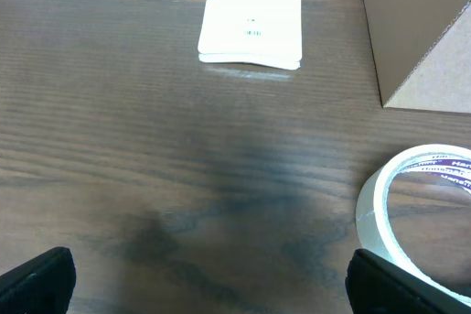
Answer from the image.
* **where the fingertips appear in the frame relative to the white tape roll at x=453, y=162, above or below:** below
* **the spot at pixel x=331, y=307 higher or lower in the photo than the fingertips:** lower
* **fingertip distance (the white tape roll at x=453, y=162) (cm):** 16.8
